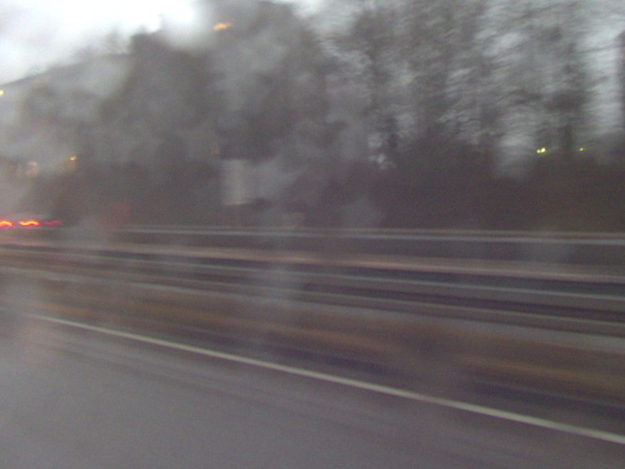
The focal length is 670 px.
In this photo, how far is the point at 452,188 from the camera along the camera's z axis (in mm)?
32991

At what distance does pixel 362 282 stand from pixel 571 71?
21547 millimetres

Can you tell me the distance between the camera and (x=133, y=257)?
1125cm

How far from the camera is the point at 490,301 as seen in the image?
614 cm

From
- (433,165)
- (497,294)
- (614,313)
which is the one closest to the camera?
(614,313)

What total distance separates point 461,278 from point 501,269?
0.78 m

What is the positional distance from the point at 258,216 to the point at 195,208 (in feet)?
25.1

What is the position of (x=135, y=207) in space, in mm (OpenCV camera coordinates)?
(-11294, -1708, 42863)

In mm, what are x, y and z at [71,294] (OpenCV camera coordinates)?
(-4236, 1010, 11888)

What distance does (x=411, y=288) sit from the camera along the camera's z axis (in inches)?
261

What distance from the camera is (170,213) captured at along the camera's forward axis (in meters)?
44.1

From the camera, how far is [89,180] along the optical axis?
47.6 meters

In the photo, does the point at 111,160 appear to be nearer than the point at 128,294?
No

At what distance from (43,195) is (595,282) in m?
55.3

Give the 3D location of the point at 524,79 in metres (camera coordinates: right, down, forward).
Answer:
(9.25, -6.55, 28.96)

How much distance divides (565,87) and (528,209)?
17.0 feet

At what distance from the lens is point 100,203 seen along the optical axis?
148 ft

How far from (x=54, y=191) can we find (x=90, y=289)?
4103cm

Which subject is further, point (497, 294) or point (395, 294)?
point (395, 294)

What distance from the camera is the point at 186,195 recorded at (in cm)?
4428

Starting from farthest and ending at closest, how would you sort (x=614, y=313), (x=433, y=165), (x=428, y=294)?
1. (x=433, y=165)
2. (x=428, y=294)
3. (x=614, y=313)

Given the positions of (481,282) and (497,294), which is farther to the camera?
(481,282)

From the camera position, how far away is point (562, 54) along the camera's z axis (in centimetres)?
2550
